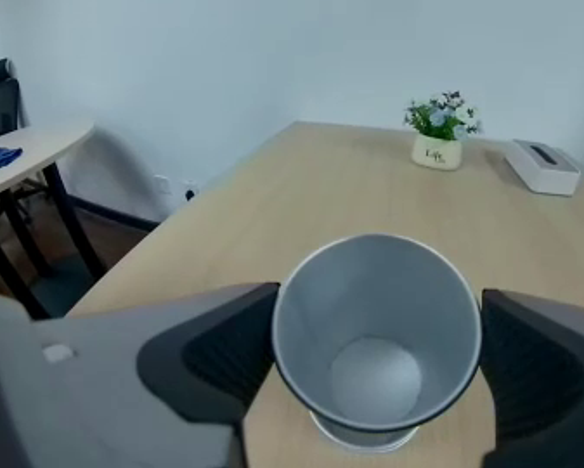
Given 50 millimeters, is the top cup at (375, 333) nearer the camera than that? No.
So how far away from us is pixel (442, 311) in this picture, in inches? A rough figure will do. 4
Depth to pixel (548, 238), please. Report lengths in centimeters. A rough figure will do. 31
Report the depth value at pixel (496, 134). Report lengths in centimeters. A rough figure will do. 64
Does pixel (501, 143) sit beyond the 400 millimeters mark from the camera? Yes.
